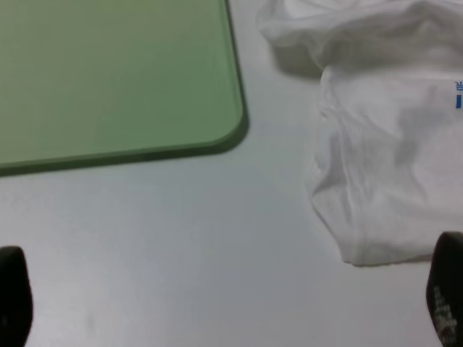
The gap between the jaw tips and the tray at pixel (93, 57) is about 370 mm.
